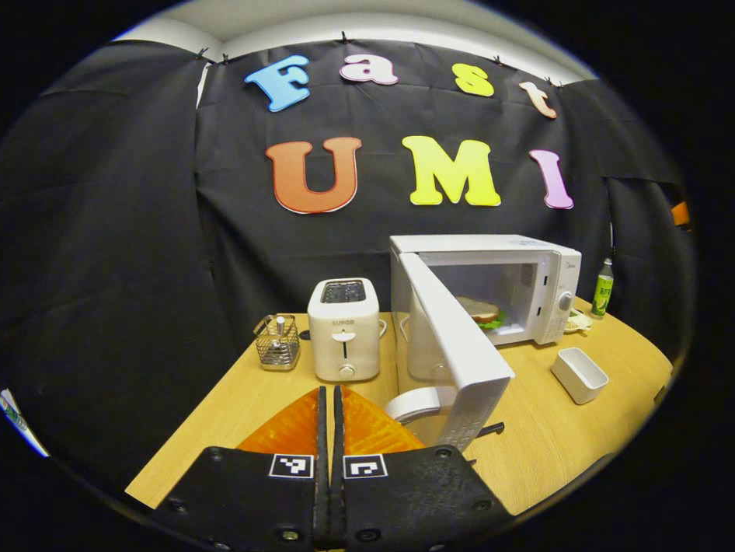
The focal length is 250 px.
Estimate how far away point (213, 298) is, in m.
0.77
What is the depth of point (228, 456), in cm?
6.0
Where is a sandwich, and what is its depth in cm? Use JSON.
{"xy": [480, 310], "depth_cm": 48.3}
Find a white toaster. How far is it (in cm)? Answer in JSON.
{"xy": [344, 330], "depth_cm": 38.6}
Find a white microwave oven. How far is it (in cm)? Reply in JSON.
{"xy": [545, 269], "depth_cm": 38.6}
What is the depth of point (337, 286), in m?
0.52
